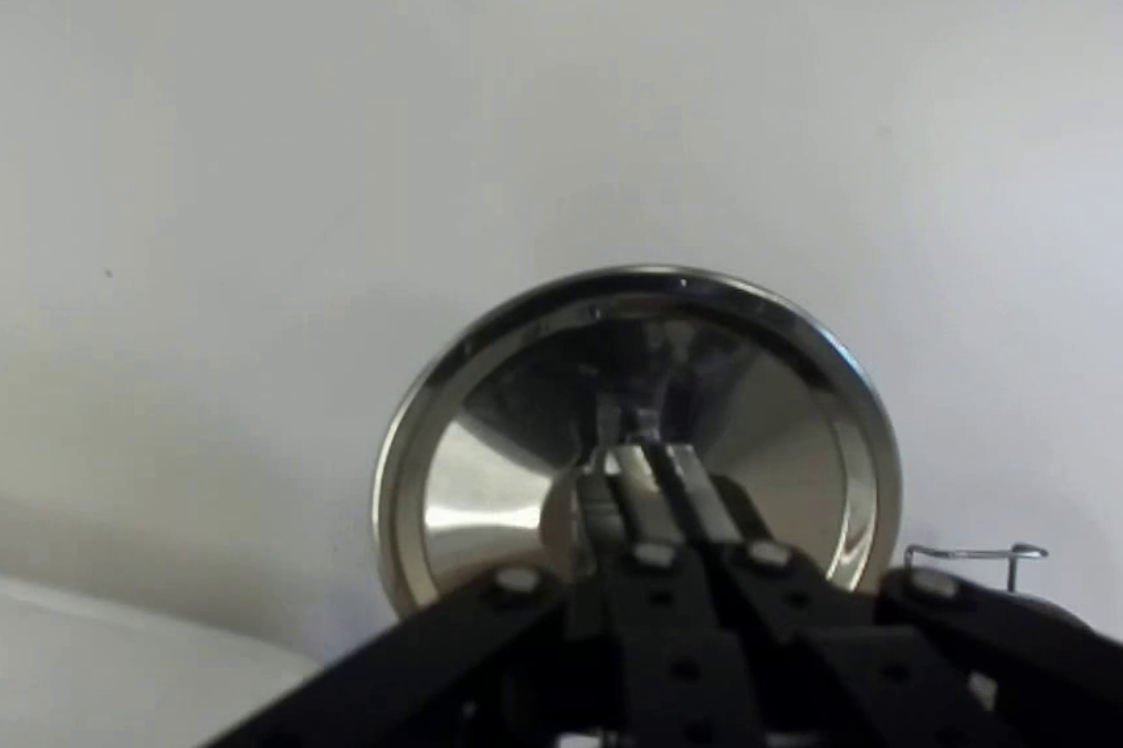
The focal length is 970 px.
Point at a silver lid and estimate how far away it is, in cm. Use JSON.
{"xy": [637, 353], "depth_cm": 18.8}
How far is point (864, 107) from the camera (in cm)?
27.9
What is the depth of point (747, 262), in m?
0.28
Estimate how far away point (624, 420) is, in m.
0.19
